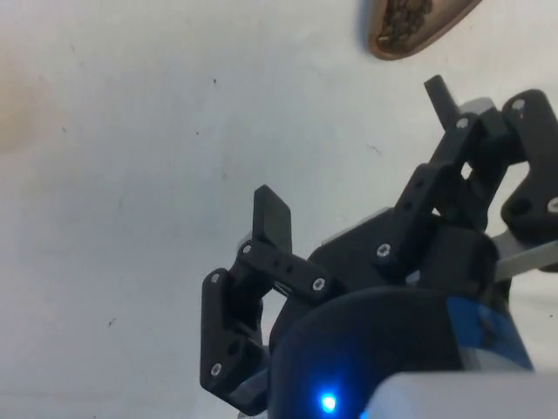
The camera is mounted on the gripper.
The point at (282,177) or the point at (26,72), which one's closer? point at (26,72)
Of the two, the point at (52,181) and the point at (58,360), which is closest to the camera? point at (52,181)
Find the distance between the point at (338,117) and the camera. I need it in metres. 0.432
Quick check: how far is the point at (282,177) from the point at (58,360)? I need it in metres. 0.370
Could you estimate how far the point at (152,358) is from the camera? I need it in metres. 0.642
